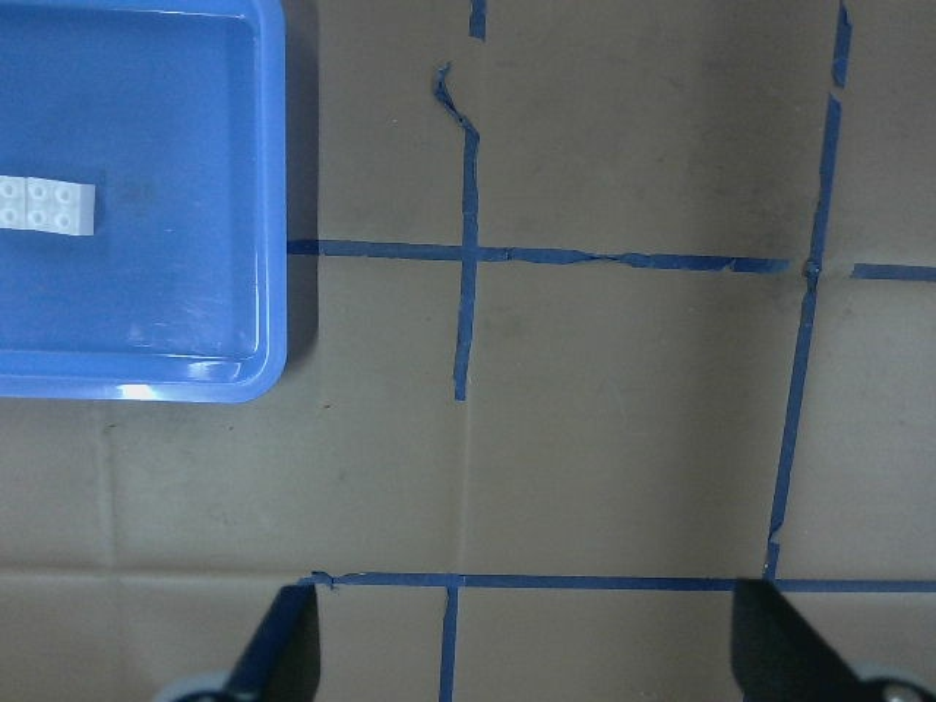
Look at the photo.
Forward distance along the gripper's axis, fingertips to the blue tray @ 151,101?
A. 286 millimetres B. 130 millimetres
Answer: A
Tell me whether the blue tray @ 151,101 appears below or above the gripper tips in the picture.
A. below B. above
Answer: B
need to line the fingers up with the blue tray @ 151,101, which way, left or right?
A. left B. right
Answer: A
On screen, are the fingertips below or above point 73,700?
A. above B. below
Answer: A
